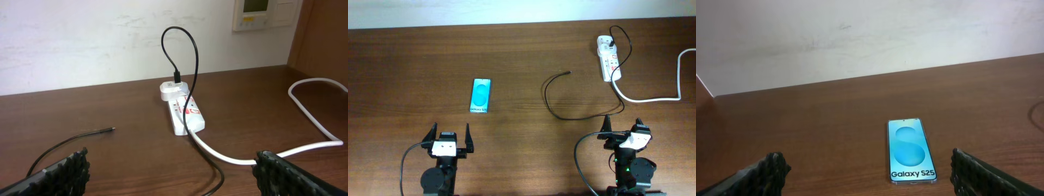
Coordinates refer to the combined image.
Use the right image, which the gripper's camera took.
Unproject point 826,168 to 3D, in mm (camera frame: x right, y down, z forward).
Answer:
(-76, 122, 303)

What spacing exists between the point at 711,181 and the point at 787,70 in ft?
1.25

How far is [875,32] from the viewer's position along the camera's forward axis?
1.821 ft

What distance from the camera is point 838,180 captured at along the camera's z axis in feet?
0.92

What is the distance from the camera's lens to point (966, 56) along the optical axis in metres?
0.61

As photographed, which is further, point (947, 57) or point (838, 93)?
point (947, 57)

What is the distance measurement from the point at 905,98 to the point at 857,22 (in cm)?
27.7

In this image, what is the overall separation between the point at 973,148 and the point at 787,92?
548 millimetres

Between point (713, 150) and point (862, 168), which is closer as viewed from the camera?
point (862, 168)

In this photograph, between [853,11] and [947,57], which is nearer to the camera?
[853,11]

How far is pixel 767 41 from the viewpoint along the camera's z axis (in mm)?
552

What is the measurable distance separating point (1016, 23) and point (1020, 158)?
498 mm

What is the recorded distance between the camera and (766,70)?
59.8cm

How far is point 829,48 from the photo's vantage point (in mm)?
575

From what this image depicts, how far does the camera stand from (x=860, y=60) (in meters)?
0.60

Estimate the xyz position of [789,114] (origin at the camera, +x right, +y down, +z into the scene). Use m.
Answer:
(-0.214, 0.044, 0.466)

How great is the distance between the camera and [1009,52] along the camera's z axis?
60.9 centimetres
